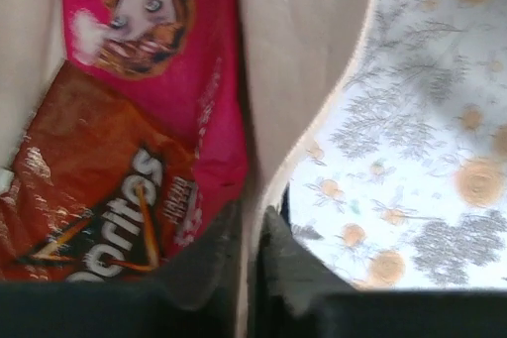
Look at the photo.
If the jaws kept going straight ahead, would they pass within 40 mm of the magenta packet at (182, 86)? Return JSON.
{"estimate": false}
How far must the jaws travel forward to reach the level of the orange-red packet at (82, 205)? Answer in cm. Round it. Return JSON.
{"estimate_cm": 8}
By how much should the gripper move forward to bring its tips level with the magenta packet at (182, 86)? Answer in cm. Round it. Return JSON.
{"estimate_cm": 16}
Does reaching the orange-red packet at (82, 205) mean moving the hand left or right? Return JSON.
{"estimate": "left"}
